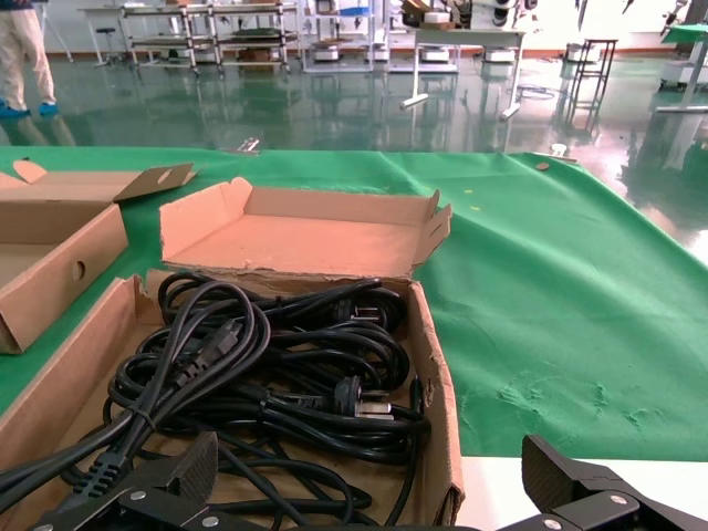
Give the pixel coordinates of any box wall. (440,409)
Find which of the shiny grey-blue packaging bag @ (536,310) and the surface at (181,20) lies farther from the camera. I can't spot any shiny grey-blue packaging bag.
